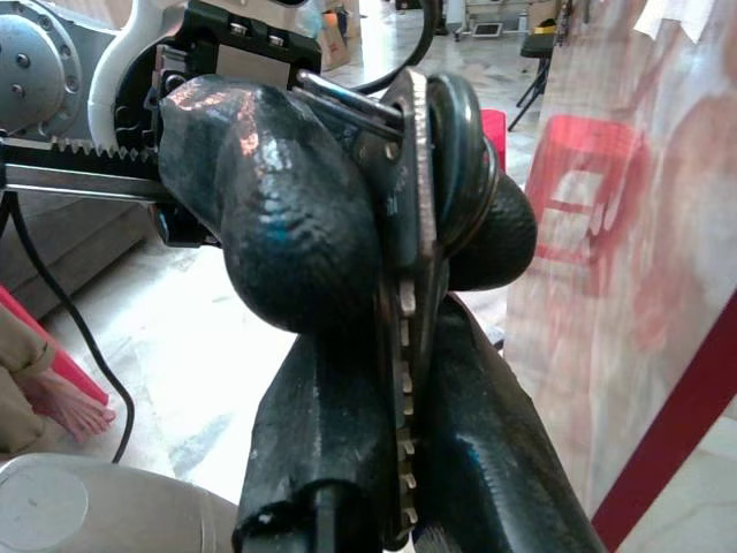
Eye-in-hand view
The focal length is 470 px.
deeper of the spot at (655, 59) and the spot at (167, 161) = the spot at (655, 59)
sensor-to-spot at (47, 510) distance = 23.8 centimetres
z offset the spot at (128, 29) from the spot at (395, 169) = 6.9 centimetres
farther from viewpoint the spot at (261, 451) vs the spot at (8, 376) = the spot at (8, 376)
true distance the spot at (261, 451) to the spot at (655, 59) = 27.7 centimetres
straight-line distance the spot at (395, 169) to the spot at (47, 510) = 28.0 centimetres
